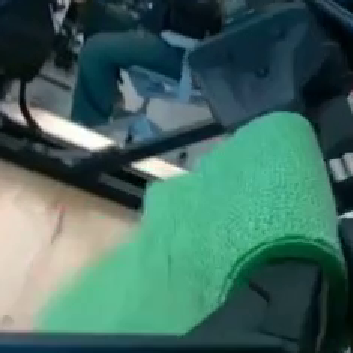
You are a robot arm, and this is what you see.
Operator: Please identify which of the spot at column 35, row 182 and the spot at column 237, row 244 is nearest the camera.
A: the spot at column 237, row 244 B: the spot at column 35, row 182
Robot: A
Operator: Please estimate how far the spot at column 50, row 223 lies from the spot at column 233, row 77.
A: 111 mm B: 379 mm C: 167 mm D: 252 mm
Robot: B
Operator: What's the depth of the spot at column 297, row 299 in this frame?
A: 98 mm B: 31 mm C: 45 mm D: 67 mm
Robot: D
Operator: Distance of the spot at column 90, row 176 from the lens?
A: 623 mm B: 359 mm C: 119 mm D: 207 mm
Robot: A
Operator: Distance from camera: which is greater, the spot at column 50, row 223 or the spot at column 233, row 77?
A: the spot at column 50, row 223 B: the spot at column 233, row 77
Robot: A
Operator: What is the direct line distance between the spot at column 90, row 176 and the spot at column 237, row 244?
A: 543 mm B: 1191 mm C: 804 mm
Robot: A
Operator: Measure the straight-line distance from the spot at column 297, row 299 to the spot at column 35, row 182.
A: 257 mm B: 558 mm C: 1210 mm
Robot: B
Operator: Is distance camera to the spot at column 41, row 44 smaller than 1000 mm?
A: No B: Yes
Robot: B
